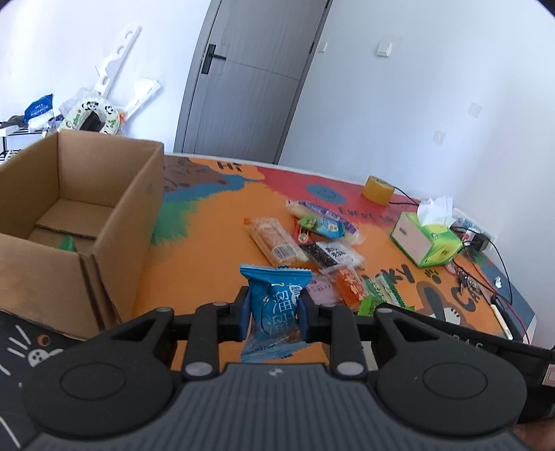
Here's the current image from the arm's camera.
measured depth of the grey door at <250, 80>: 1.684 meters
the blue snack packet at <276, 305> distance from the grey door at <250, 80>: 1.948 meters
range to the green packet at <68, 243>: 0.159 meters
